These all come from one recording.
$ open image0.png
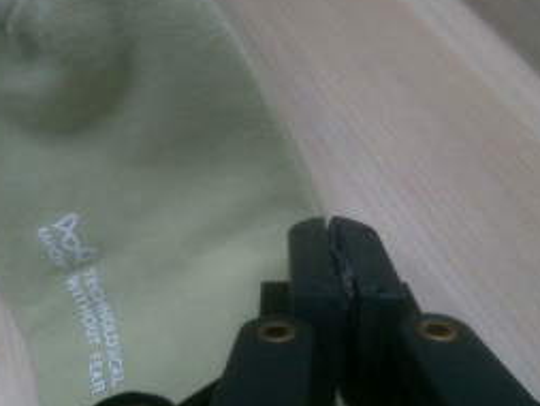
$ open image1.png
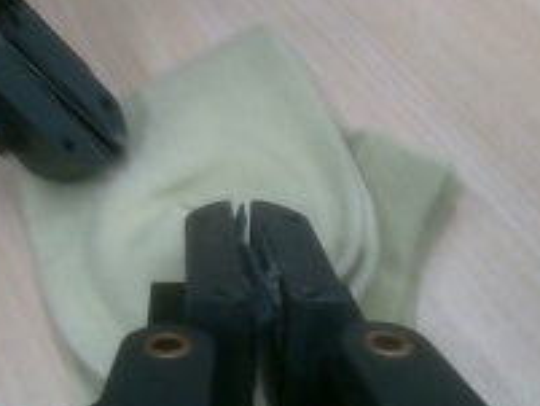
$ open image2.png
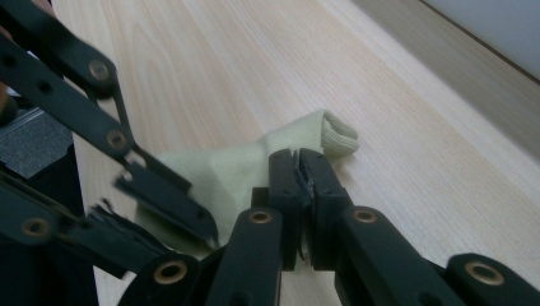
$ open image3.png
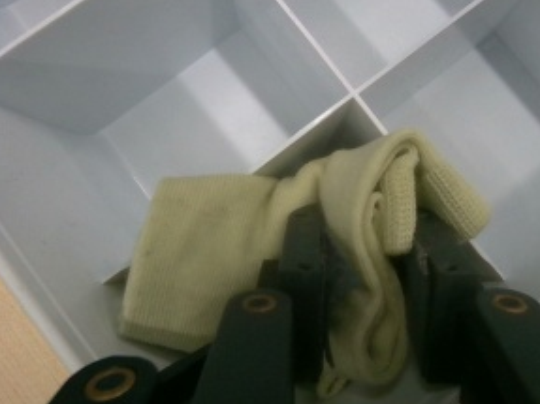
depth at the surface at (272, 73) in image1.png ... 167 mm
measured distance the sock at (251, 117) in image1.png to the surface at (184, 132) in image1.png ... 18 mm
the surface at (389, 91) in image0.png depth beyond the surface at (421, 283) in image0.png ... 30 mm
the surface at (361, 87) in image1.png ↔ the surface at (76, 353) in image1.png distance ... 104 mm
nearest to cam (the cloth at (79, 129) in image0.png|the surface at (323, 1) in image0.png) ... the cloth at (79, 129) in image0.png
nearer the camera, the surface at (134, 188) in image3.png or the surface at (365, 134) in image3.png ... the surface at (365, 134) in image3.png
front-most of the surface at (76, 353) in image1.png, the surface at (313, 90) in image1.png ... the surface at (76, 353) in image1.png
